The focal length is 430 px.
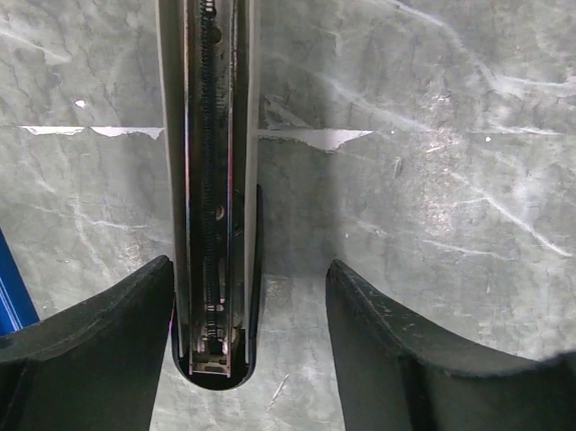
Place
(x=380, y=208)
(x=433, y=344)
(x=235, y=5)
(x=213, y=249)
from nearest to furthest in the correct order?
(x=433, y=344) → (x=235, y=5) → (x=213, y=249) → (x=380, y=208)

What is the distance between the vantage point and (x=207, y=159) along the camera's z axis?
117 millimetres

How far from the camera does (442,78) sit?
5.18 inches

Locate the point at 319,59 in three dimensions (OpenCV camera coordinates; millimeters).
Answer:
(9, -47, 130)

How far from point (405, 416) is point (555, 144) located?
0.110 meters

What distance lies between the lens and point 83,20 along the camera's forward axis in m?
0.128

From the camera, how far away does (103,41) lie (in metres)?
0.130

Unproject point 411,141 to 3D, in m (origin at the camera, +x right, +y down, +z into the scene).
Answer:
(0.039, -0.023, 0.138)

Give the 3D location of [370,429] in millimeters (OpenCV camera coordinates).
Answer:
(17, 44, 89)

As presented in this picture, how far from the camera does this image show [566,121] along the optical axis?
0.443 ft

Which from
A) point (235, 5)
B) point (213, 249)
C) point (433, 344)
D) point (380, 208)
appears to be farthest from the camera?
point (380, 208)

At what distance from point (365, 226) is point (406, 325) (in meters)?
0.062

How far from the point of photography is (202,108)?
113 mm

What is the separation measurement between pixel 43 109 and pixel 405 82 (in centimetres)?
11.6

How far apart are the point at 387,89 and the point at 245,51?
0.047 metres

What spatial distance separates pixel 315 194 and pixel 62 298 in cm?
10.4

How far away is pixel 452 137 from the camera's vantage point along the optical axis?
0.137m

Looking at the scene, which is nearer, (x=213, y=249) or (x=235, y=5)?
(x=235, y=5)

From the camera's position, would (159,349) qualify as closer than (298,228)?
Yes

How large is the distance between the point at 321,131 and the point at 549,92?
0.069 metres

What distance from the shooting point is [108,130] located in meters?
0.139

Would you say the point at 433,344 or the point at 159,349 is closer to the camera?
the point at 433,344

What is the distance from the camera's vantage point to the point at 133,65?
0.433ft
